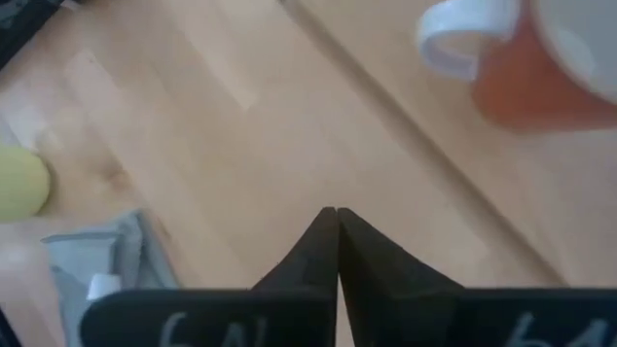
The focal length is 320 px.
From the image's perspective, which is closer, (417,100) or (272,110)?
(417,100)

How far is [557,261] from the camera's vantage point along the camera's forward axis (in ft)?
0.701

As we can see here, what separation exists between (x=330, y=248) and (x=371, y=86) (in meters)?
0.238

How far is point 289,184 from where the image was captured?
0.300 meters

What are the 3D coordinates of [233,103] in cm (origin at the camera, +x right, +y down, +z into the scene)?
(-7.5, -7.0, 31.4)

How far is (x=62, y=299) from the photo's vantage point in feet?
1.112

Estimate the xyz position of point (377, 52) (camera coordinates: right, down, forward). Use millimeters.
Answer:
(53, -93, 242)

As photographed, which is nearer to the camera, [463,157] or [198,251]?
[463,157]

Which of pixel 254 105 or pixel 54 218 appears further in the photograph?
pixel 54 218

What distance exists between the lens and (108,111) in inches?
13.61

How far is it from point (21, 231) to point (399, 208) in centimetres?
43.3

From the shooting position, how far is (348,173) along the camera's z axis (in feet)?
0.946

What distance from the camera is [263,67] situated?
30.8cm

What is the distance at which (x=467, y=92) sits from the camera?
0.228m

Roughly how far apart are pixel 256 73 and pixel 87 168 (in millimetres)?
223

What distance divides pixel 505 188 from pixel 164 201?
31.0 cm

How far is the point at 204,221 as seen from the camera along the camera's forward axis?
0.318 metres
